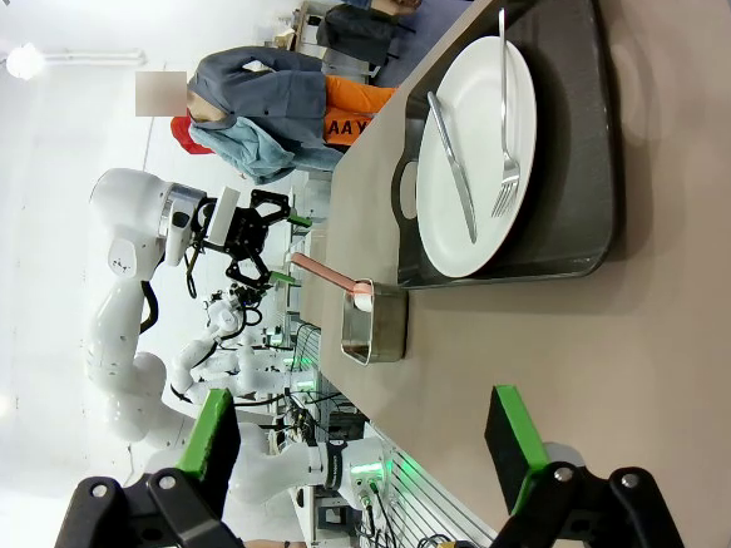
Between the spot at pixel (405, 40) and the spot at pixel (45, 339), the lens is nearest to the spot at pixel (405, 40).
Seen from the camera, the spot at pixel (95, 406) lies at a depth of 3.9 m.
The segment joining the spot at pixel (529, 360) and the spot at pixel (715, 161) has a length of 0.2 m.
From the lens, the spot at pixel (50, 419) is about 3.8 m away.
